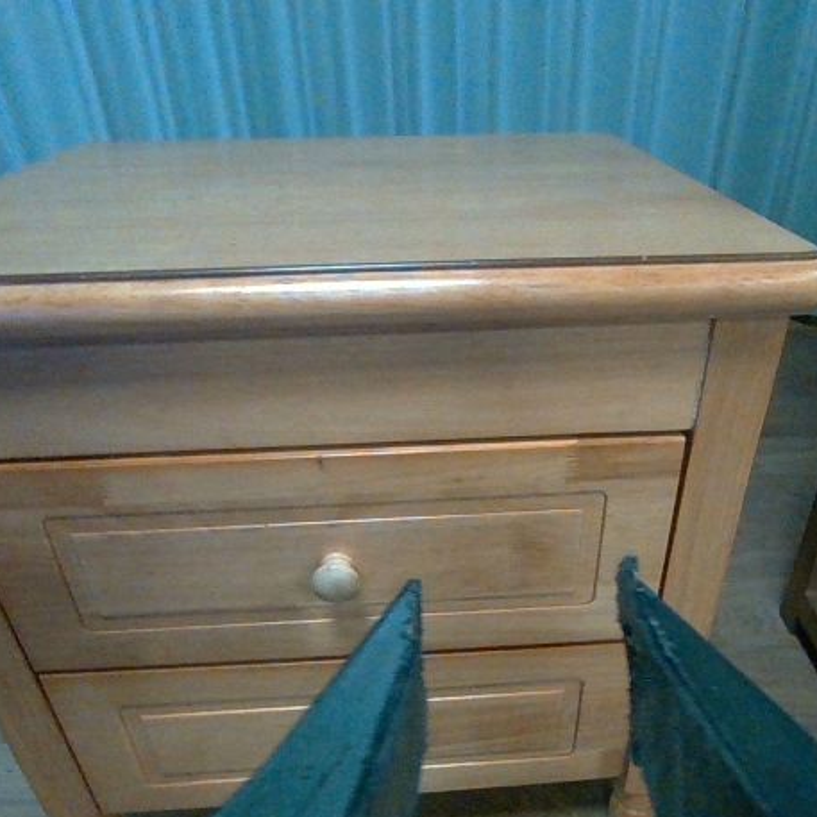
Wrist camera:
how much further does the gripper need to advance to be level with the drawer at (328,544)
approximately 22.6 cm

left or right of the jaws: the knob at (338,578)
left

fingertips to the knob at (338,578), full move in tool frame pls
left 6.8 cm; down 18.4 cm; forward 21.3 cm

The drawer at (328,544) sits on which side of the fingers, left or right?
left

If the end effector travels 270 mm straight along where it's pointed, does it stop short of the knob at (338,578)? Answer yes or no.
no

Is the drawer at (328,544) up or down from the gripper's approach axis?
down

